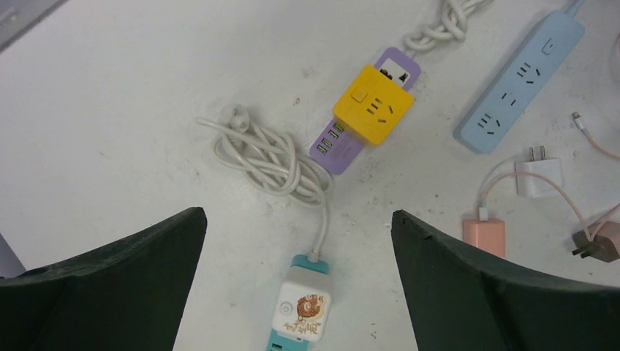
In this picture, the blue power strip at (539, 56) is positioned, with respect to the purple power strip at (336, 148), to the right.
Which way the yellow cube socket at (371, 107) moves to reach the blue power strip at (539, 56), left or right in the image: right.
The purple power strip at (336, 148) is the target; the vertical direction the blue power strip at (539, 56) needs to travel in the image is down.
